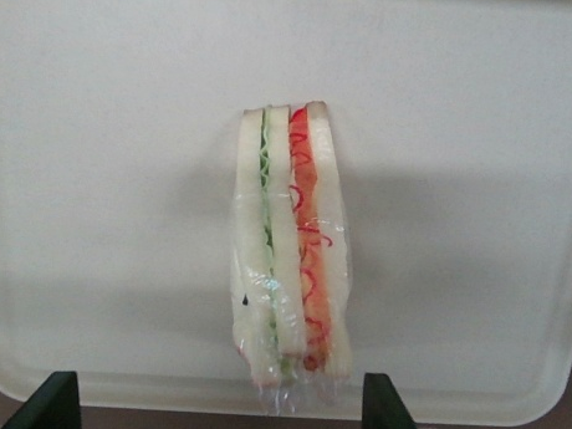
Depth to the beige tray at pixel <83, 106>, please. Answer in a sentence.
The camera sees the beige tray at pixel <83, 106> at a depth of 26.3 cm.

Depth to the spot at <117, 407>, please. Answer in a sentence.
The camera sees the spot at <117, 407> at a depth of 30.8 cm.

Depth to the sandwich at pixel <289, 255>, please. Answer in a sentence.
The camera sees the sandwich at pixel <289, 255> at a depth of 22.1 cm.

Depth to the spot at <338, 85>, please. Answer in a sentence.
The camera sees the spot at <338, 85> at a depth of 26.6 cm.

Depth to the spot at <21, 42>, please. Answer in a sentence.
The camera sees the spot at <21, 42> at a depth of 25.2 cm.

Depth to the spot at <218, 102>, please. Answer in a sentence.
The camera sees the spot at <218, 102> at a depth of 26.5 cm.

